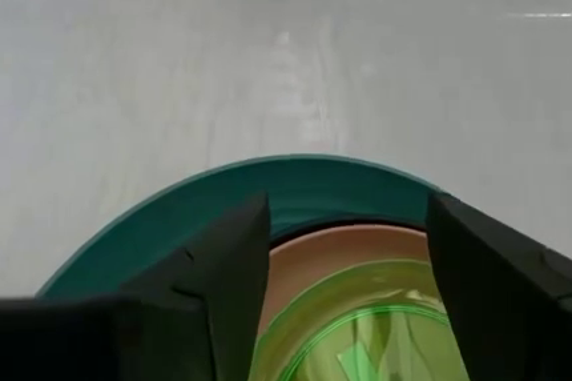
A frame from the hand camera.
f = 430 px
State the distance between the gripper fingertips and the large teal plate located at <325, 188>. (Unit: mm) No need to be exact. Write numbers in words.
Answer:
one hundred eight millimetres
